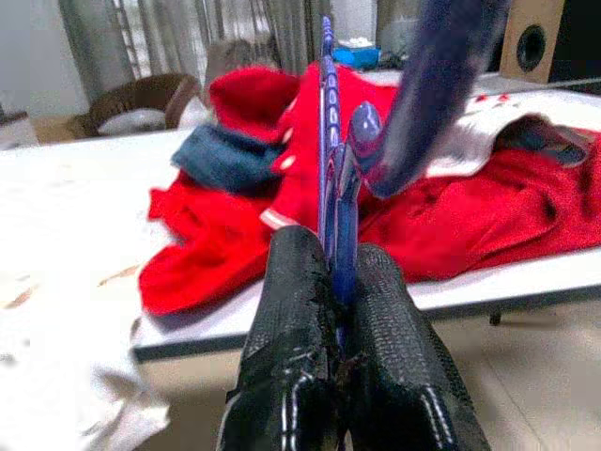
(1) the depth at point (300, 254) in centimetres? Answer in a sentence.
Solution: The distance from the camera to point (300, 254) comes out to 7.7 cm.
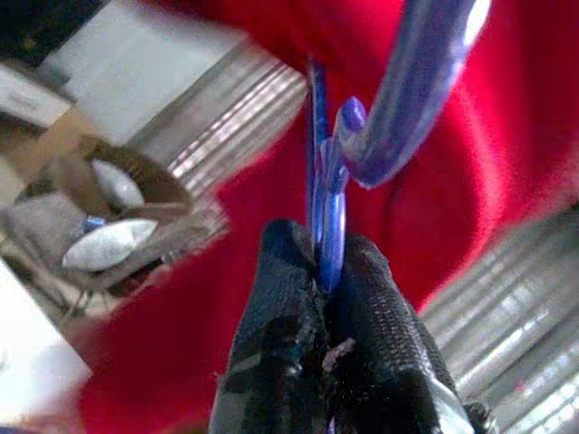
(2) the depth at point (32, 309) in centimetres? Answer in a sentence.
Solution: The distance from the camera to point (32, 309) comes out to 69.0 cm.
